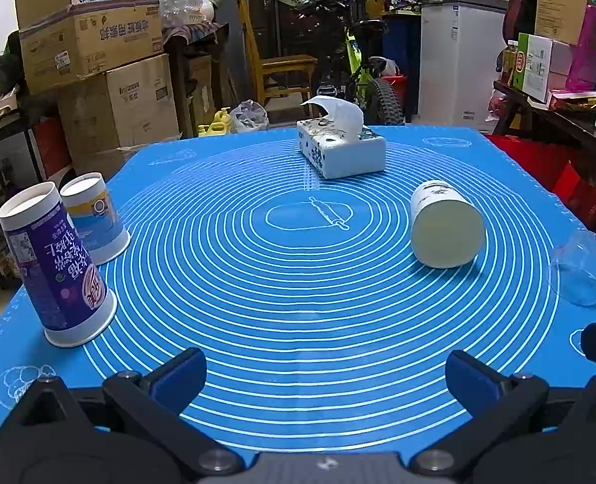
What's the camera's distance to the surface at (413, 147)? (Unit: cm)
60 cm.
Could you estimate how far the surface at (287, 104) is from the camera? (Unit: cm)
265 cm.
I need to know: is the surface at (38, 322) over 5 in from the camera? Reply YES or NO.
YES.
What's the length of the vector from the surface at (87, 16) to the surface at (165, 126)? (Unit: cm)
58 cm.
